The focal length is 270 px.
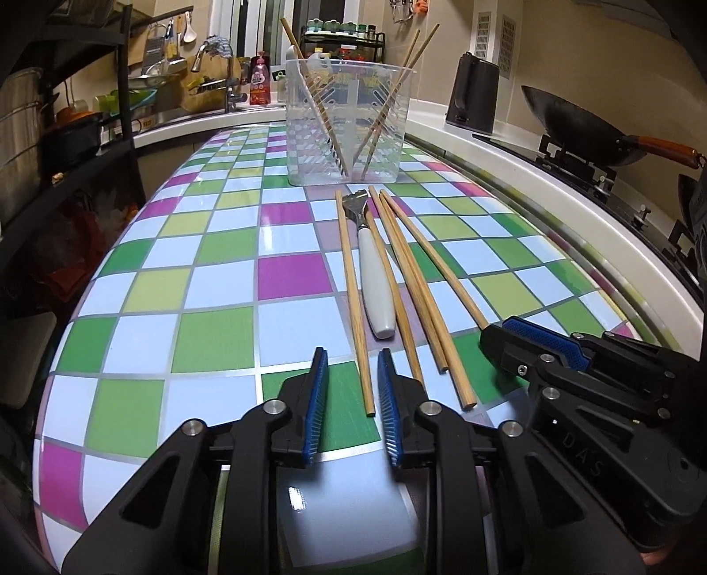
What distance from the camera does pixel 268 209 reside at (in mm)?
250

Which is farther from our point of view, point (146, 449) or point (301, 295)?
point (301, 295)

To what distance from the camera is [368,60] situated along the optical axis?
99.3cm

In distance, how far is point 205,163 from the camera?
0.368 meters

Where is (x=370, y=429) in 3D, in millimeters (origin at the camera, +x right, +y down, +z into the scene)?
(7, 61, 106)

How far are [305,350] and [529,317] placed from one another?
15.2 cm

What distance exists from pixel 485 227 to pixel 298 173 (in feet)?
0.717

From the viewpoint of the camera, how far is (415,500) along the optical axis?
3.20 inches

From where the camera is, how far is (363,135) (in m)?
0.288

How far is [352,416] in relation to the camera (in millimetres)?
110

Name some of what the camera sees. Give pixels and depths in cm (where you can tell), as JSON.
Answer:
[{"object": "white-handled fork", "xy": [374, 283], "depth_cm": 16.2}, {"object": "clear holder", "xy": [348, 124]}]

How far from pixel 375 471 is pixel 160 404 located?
0.342 ft

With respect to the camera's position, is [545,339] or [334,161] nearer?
[545,339]

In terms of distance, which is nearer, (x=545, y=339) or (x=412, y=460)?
(x=412, y=460)

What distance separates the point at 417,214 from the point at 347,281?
0.434 feet

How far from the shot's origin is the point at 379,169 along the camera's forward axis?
1.051 ft

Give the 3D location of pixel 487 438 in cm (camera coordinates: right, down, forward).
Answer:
(4.2, 4.7, 6.8)

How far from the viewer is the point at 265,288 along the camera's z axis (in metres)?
0.167
